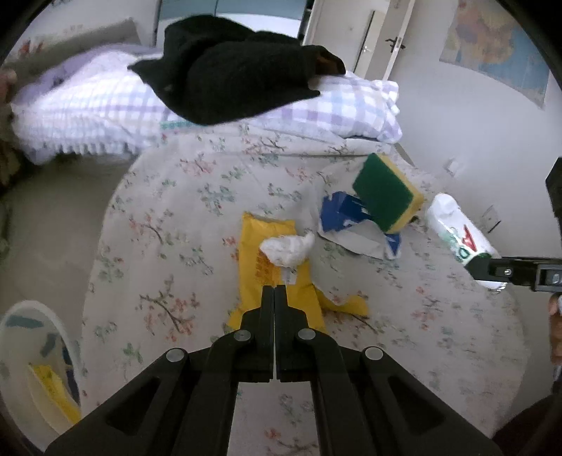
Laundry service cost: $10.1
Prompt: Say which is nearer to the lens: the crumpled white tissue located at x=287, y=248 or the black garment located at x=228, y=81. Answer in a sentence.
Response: The crumpled white tissue is nearer the lens.

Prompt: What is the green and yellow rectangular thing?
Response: A sponge

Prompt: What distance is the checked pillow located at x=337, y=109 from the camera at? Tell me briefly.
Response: Maybe 0.275 m.

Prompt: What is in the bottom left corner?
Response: A white bin with a yellow item inside

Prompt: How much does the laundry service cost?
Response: The laundry service costs $10.1.

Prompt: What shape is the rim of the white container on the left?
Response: The rim of the white container is round.

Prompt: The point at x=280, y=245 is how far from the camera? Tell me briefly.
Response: 0.167 m or so.

